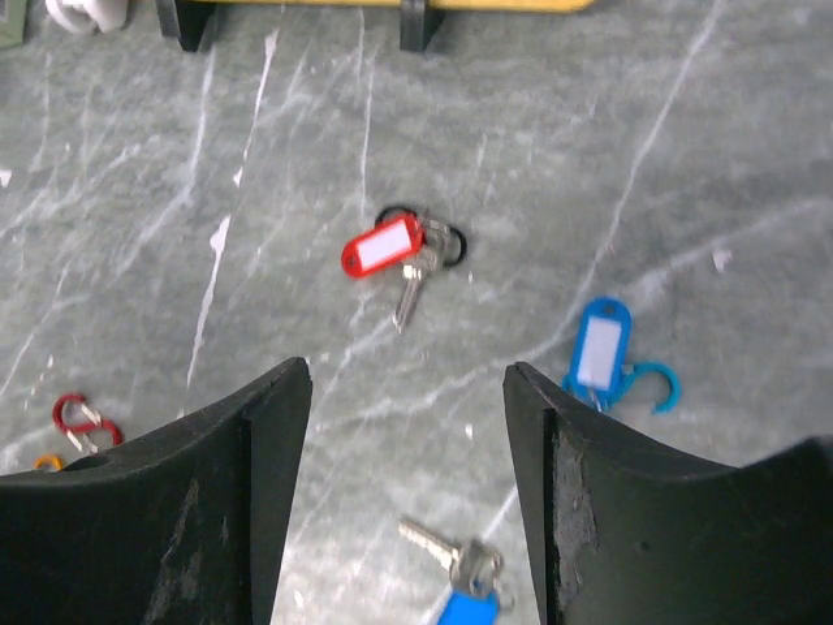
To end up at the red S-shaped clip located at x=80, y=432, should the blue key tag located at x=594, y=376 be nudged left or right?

Left

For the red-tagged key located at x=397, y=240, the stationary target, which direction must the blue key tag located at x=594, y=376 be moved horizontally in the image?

Left

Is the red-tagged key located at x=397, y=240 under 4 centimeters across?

Yes

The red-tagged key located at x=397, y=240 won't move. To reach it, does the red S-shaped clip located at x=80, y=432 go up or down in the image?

Up

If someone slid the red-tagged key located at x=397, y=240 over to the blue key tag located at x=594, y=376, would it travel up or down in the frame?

Down

